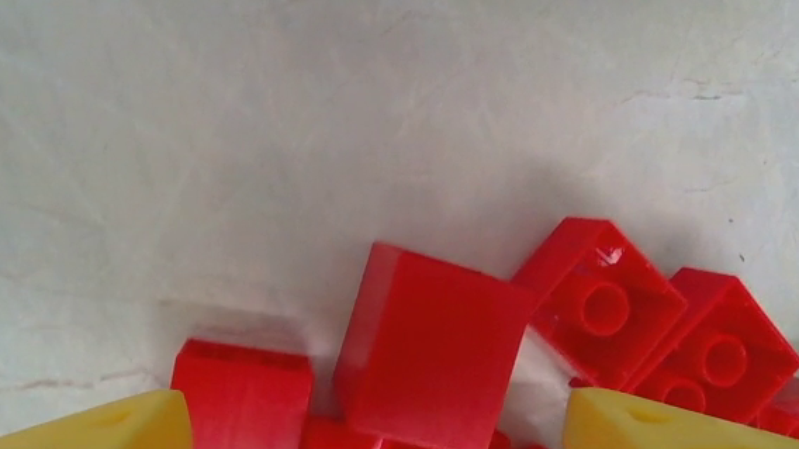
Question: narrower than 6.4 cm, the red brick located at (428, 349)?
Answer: yes

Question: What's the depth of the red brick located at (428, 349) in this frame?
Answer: around 11.7 cm

